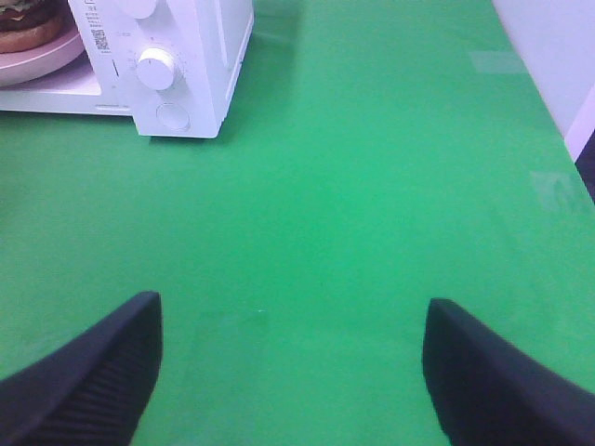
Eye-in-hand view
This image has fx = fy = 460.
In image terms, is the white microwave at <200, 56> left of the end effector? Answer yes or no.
yes
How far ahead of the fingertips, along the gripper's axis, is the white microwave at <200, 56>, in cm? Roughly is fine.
37 centimeters
